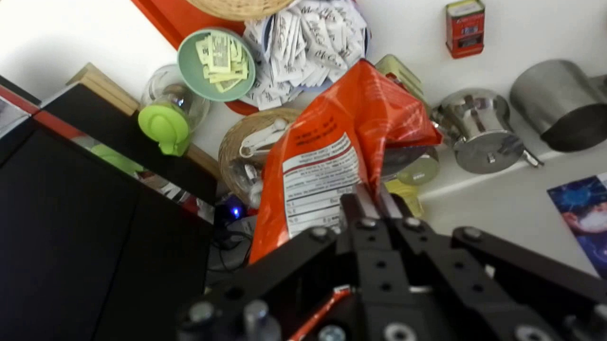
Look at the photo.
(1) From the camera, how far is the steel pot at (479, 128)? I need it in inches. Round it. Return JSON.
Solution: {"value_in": 20}
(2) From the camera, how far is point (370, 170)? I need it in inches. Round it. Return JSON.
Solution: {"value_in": 6}
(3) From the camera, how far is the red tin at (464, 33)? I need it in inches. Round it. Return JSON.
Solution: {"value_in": 19}
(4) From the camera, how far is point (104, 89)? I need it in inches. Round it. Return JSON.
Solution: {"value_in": 23}
